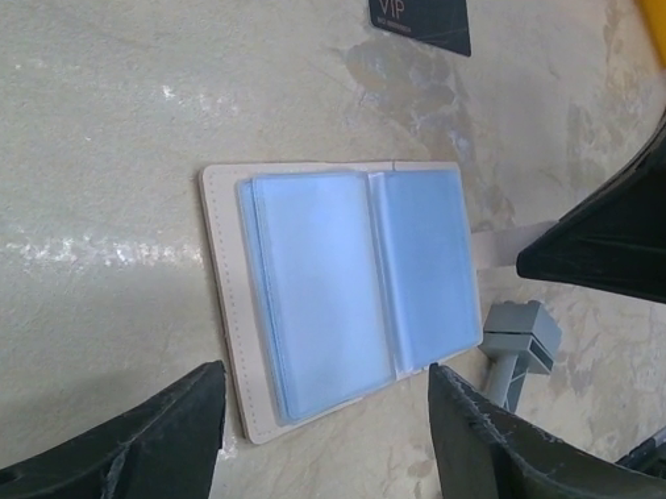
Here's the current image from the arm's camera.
How far in the gripper's pointing direction does the black card lie beyond the fingertips?
210 millimetres

how much do we shift the wrist sideways to center the fingers on the black card
42 millimetres right

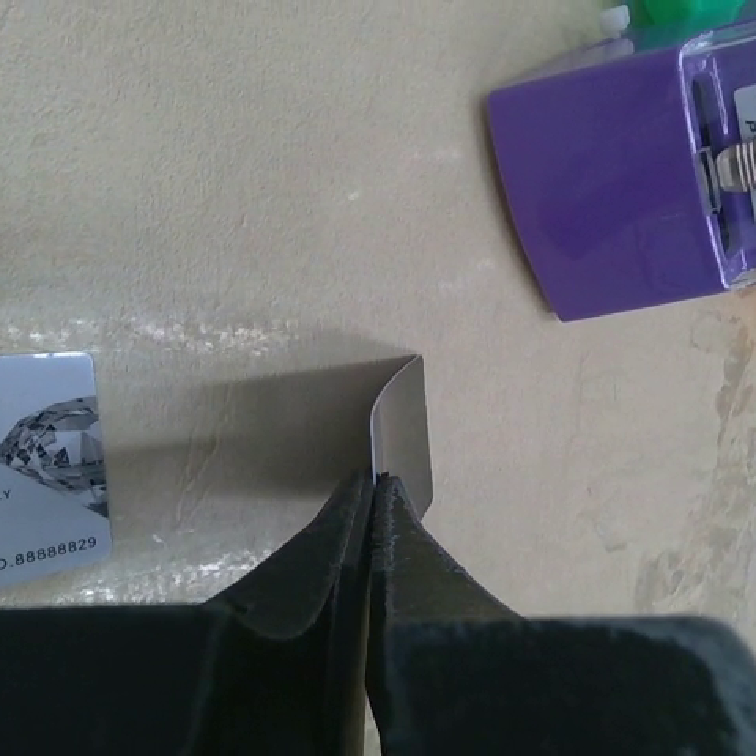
how much do we shift the wrist sideways to center the fingers on the silver-grey credit card
86 millimetres left

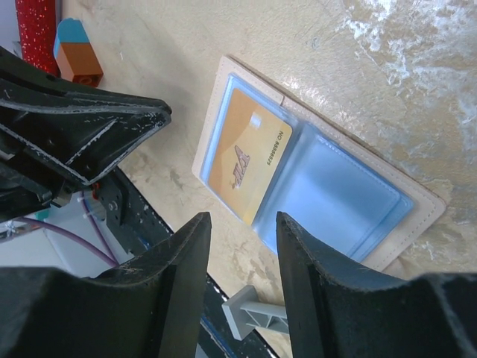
how much do we shift the wrist sideways to center the fingers on the gold card
8 millimetres right

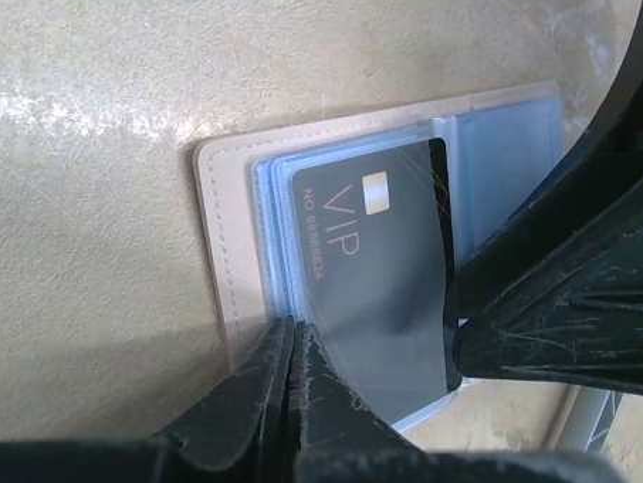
how much do we shift the wrist sideways to center the fingers on the dark grey credit card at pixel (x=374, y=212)
23 millimetres right

